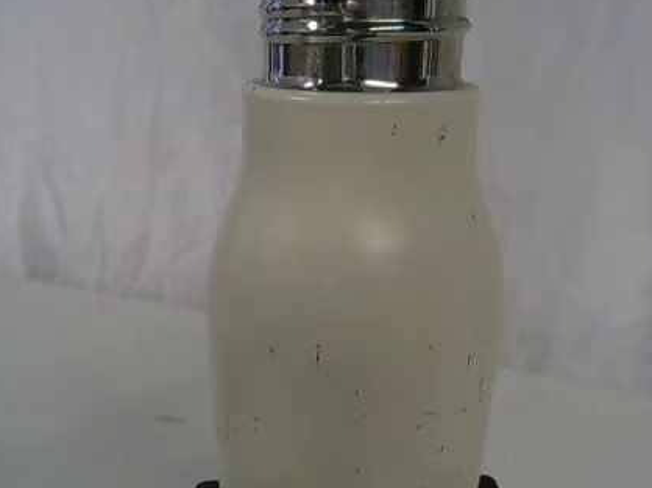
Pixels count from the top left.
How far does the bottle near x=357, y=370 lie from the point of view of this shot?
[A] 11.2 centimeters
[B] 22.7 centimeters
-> A
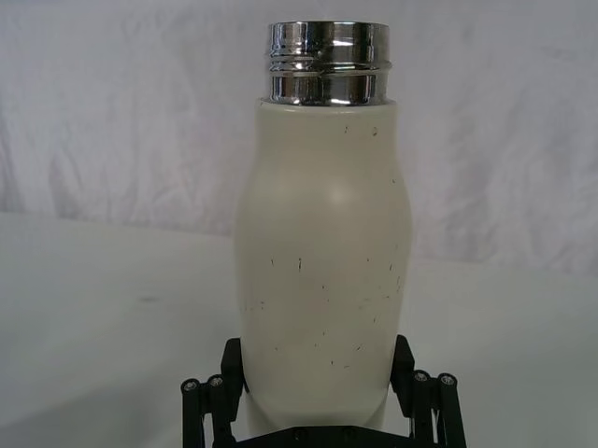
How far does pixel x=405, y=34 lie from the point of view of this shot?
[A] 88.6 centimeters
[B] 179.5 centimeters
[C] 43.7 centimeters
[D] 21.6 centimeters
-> C
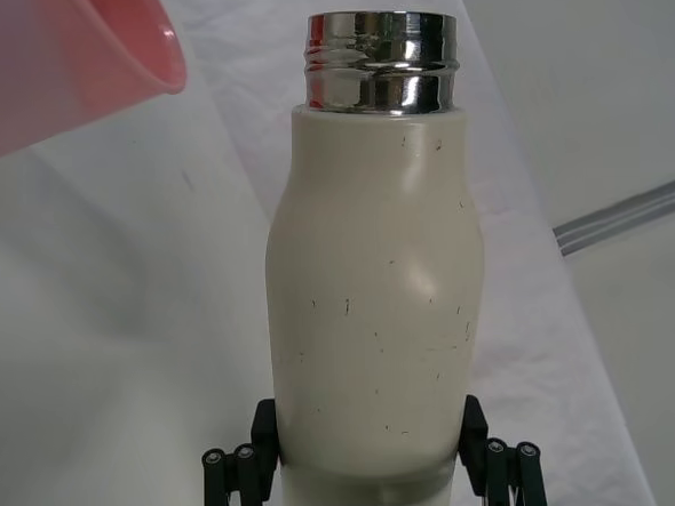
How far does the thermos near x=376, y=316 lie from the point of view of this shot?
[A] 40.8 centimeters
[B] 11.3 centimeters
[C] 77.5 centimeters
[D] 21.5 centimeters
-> B
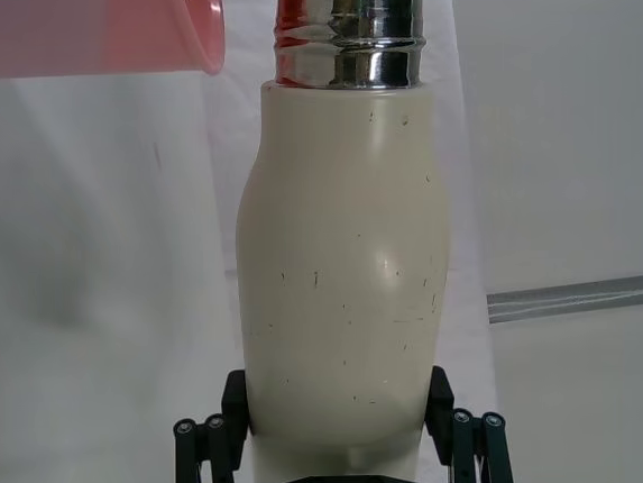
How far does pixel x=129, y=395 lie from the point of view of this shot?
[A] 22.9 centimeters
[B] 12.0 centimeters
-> A
